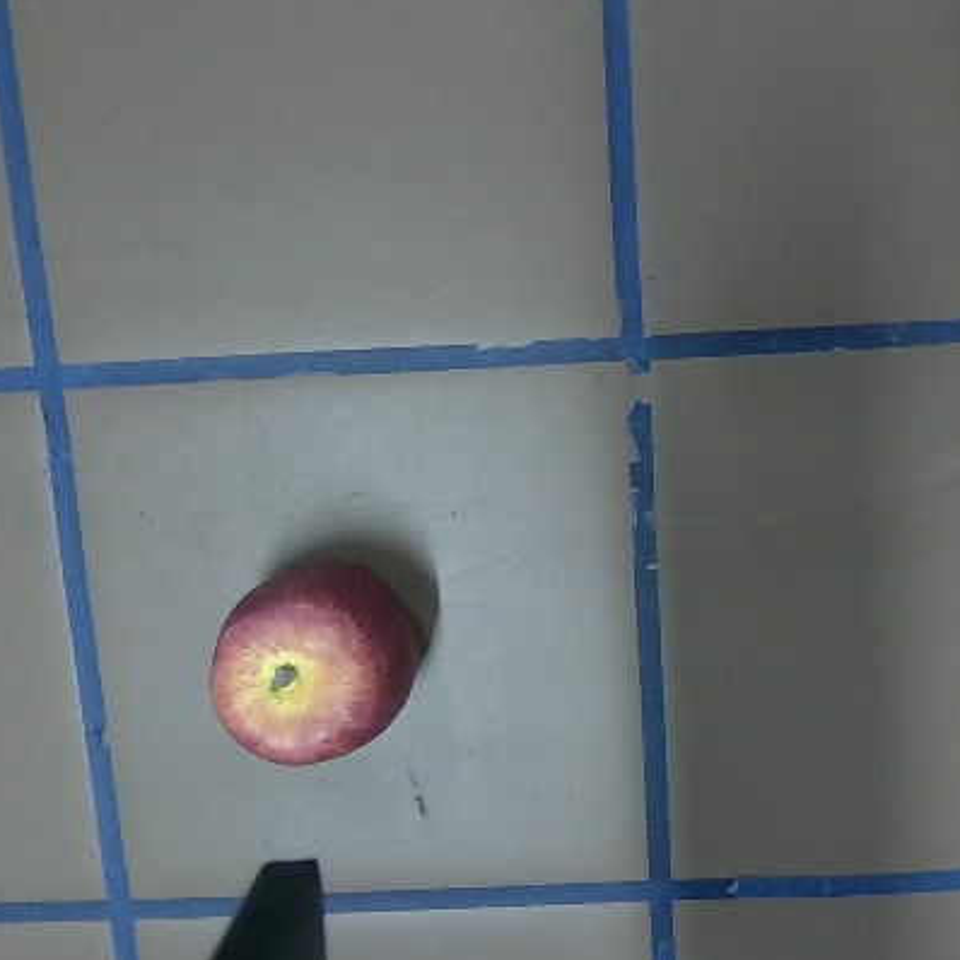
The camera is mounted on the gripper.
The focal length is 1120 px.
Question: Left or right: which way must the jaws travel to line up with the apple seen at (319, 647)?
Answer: left

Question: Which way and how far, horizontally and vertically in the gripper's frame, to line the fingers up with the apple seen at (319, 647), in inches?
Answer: left 4.2 inches, down 1.3 inches

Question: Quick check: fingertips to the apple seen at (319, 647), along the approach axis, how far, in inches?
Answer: 9.8 inches

